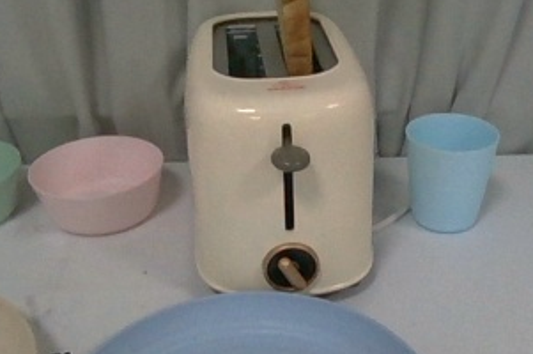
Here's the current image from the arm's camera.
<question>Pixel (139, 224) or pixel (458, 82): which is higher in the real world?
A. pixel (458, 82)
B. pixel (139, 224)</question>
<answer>A</answer>
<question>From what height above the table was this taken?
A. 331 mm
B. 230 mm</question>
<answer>A</answer>
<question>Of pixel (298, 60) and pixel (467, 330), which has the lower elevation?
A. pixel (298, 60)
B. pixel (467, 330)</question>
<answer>B</answer>
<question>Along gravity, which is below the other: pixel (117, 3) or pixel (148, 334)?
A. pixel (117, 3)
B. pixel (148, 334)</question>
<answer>B</answer>
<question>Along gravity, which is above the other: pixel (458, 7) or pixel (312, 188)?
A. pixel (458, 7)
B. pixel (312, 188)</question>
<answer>A</answer>
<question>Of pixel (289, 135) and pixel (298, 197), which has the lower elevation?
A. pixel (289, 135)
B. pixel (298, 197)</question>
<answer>B</answer>
